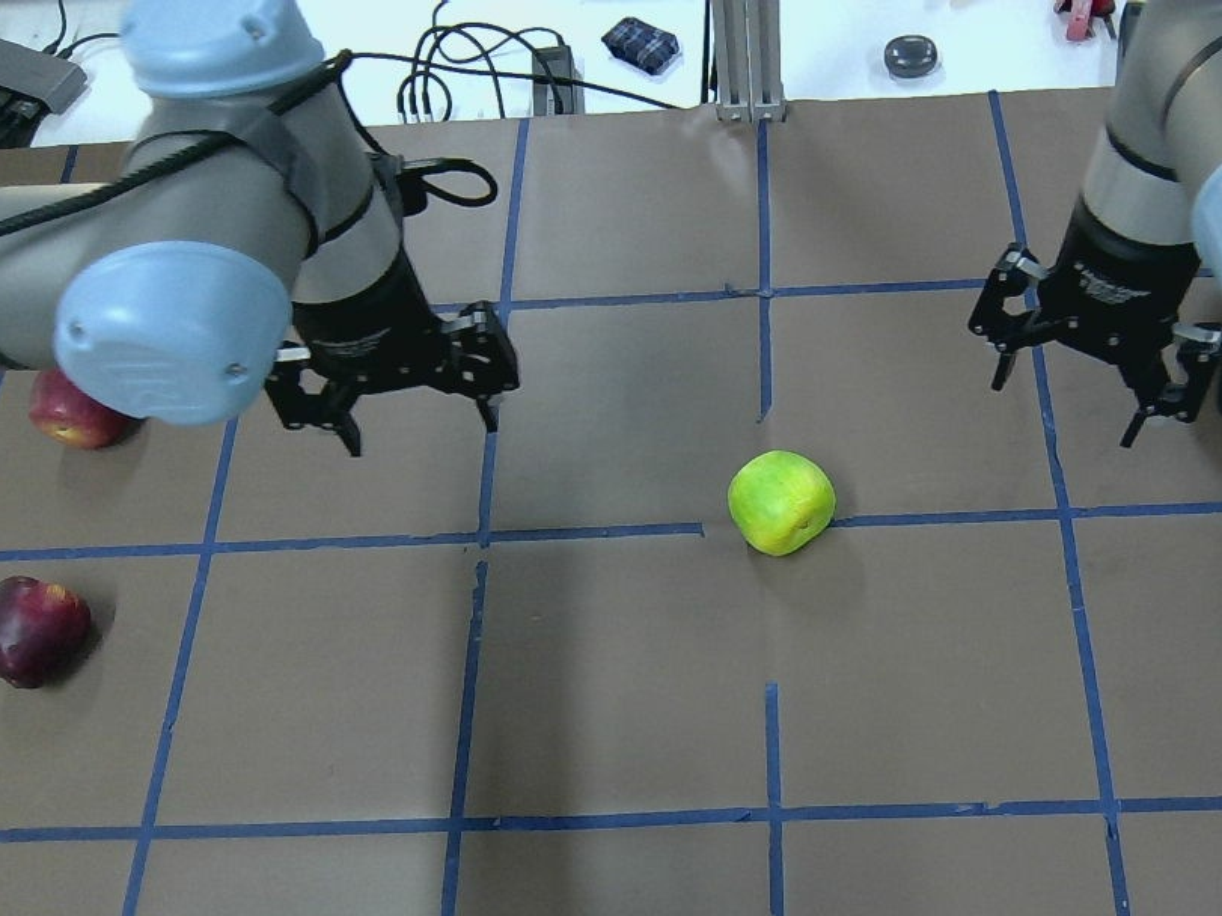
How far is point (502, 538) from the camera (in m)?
0.898
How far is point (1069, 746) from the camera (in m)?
0.797
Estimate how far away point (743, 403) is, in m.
0.937
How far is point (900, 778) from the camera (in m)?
0.793
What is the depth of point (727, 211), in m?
1.030
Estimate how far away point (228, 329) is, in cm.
40.4
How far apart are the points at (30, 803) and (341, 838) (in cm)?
25.5
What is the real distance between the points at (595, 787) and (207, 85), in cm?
53.7
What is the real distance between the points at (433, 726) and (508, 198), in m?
0.532
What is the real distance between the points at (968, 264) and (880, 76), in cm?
34.3
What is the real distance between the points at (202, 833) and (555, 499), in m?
0.375
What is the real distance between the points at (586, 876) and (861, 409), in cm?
44.9
